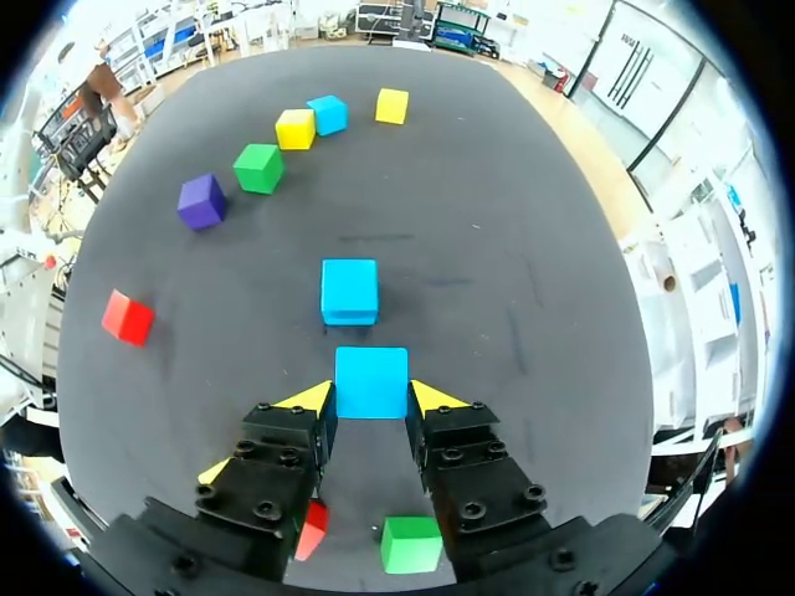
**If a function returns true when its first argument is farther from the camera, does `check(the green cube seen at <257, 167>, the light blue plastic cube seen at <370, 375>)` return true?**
Yes

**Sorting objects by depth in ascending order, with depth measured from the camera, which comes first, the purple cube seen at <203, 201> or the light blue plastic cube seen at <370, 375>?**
The light blue plastic cube

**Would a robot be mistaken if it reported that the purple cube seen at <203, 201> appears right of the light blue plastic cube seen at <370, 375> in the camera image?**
Yes

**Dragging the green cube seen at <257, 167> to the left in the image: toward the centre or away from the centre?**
Away from the centre

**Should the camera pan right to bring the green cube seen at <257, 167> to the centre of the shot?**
No

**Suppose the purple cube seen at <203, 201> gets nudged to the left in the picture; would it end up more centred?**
No

